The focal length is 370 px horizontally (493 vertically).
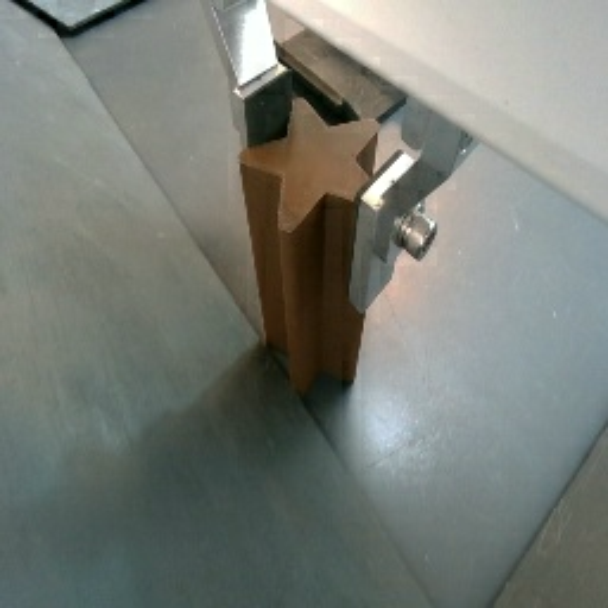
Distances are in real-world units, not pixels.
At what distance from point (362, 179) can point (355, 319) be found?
5.0 centimetres

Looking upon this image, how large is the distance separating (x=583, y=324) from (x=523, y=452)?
7.6 cm

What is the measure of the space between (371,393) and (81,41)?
0.402 meters

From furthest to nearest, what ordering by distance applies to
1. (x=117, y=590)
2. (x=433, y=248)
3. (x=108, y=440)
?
(x=433, y=248) → (x=108, y=440) → (x=117, y=590)

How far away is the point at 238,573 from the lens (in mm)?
114

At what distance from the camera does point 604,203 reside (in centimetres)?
6.1

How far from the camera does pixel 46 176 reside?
19.4 cm

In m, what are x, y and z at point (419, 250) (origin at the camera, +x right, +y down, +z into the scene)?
(0.035, -0.011, 0.106)

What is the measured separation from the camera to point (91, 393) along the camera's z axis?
126 mm

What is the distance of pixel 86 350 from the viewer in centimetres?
13.6

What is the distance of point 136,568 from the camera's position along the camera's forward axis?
99 mm

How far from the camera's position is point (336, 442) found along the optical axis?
192 mm

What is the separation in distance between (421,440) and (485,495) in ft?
0.112

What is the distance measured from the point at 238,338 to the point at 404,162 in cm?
11.9

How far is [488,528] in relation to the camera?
0.171m

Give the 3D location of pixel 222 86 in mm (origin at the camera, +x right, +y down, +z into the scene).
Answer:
(-68, -147, 332)

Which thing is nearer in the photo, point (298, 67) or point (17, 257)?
point (17, 257)

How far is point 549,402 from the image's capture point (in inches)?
7.65

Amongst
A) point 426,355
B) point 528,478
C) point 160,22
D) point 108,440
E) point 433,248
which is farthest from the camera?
point 160,22

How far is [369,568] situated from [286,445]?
4.9 centimetres

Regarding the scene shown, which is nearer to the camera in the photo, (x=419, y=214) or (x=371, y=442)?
(x=419, y=214)

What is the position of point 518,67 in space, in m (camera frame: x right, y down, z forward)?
(0.039, -0.031, 0.065)

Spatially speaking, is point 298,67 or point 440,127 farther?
point 298,67
